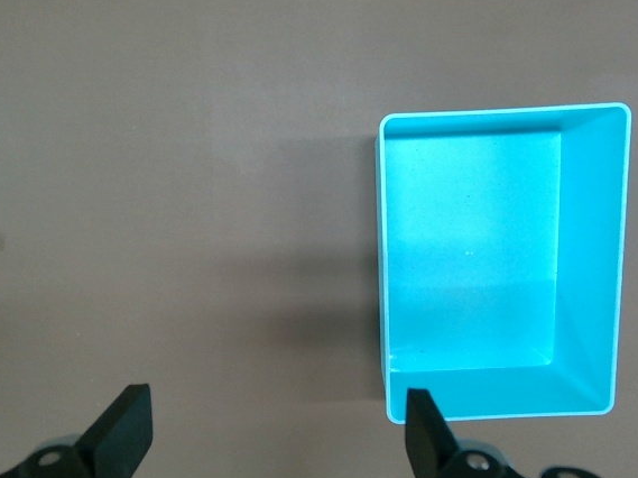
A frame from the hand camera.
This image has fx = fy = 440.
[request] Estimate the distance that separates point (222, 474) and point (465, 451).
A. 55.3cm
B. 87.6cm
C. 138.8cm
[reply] A
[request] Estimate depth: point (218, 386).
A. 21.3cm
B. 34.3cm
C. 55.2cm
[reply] C
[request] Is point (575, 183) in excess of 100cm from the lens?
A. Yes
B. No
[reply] B
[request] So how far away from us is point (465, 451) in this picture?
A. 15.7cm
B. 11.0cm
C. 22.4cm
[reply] B
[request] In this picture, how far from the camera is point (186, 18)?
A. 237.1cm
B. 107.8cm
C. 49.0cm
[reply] C
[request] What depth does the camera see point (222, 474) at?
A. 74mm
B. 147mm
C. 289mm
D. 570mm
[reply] D
